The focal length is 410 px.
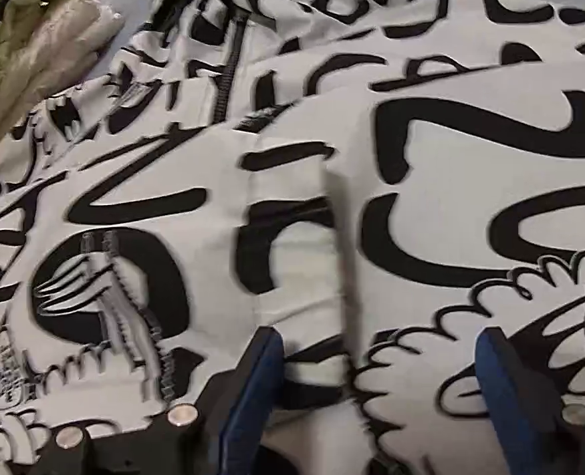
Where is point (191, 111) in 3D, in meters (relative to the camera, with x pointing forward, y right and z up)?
(0.254, -0.068, 0.080)

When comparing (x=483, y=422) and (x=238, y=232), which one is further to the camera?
(x=238, y=232)

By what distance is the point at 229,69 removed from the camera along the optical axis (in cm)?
26.9

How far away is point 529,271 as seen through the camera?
12.2 centimetres

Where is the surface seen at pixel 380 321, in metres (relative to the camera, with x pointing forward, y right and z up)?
(0.133, 0.029, -0.028)

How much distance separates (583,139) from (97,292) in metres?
0.220

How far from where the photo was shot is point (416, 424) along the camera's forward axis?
4.14 inches

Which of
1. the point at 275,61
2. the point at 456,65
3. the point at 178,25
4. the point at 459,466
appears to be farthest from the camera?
the point at 178,25

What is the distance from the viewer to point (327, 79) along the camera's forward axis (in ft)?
0.719

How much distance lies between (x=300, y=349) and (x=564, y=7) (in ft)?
0.860

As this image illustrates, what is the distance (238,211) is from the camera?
0.518 feet

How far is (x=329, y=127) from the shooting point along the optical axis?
0.193 m

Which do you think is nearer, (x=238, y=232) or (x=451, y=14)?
(x=238, y=232)

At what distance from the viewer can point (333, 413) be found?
11.5 centimetres

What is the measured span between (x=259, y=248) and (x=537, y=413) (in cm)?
10.6

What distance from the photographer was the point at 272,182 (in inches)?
6.31

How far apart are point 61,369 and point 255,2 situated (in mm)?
273

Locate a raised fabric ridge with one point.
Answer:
(342, 236)
